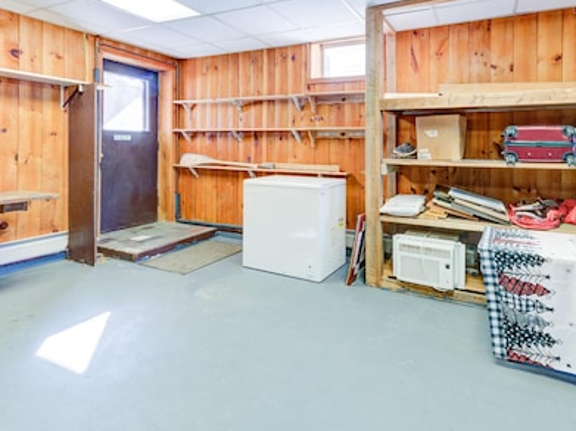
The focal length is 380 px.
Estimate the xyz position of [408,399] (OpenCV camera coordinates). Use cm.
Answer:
(57, 85, 181)

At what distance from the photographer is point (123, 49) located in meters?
4.41

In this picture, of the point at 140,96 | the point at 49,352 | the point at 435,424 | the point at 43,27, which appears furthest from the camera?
the point at 140,96

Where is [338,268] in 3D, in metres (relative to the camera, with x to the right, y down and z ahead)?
(0.50, 0.50, 3.73)

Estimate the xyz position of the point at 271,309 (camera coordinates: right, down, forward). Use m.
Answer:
(-0.10, 0.67, 2.85)

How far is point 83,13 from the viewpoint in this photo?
11.4 ft

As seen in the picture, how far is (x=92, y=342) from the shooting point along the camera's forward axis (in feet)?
7.97

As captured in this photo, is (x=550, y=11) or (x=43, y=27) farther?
(x=43, y=27)

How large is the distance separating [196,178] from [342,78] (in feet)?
7.90

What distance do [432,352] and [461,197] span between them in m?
1.29

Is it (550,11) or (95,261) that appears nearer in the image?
(550,11)

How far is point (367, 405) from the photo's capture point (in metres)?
1.78

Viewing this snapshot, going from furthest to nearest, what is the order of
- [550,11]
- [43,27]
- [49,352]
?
1. [43,27]
2. [550,11]
3. [49,352]

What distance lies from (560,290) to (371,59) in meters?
2.15

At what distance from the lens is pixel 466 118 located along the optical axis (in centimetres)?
322

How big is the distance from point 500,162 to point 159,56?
4221 millimetres

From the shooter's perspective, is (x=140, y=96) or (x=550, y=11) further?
(x=140, y=96)

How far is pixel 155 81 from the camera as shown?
17.1ft

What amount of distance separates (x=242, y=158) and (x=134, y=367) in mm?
3156

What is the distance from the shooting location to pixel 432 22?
3.33m

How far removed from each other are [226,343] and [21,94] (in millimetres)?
3189

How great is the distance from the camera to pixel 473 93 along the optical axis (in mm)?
2707

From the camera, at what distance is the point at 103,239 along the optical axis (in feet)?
15.1
